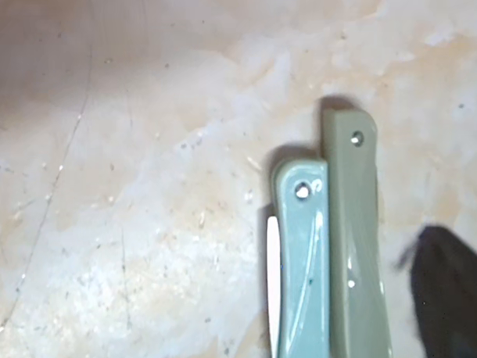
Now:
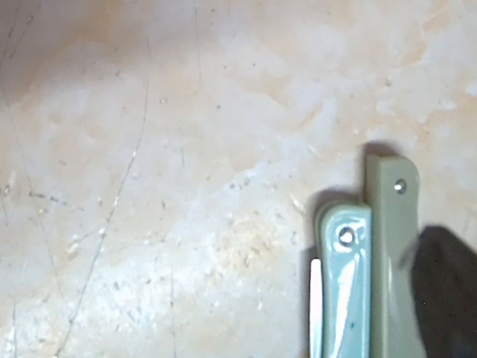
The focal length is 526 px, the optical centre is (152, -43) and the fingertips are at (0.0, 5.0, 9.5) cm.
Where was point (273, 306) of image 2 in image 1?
[229, 266]
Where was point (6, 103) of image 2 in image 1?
out of view
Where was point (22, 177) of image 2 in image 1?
out of view
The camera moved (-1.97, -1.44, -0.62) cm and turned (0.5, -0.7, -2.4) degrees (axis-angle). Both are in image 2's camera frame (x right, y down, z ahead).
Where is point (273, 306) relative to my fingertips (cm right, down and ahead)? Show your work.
Same point in image 1: (229, 266)
Lens distortion: small
Without the rotation = (229, 266) rotated by (-0.5, 0.7, 2.4) degrees = (223, 276)
Parallax in x = 223 - 273 = -50 px
Pixels from centre = 223 - 152 = 71 px
Depth = (focal length * move right - pixels from centre * move ahead) / parallax = (526 * (-1.97) - 71 * (-0.62)) / (-50) = (-1036.22 - (-44.02)) / (-50) = -992.2 / (-50) = 19.8 cm
Right of the camera ≈ 4.6 cm
Down from the camera ≈ 12.3 cm
Offset = (right, down, depth) - fingertips = (4.6, 12.3, 19.8) - (0.0, 5.0, 9.5) = (4.6, 7.3, 10.3) cm
Between the fingers? no
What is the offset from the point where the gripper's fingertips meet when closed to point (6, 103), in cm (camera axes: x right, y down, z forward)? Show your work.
Same point in image 1: out of view, so can't triangulate
Estimated depth ≈ 18.9 cm
Right of the camera ≈ -5.2 cm
Down from the camera ≈ 4.9 cm
Offset = (right, down, depth) - fingertips = (-5.2, 4.9, 18.9) - (0.0, 5.0, 9.5) = (-5.2, -0.1, 9.4) cm
Between the fingers? no
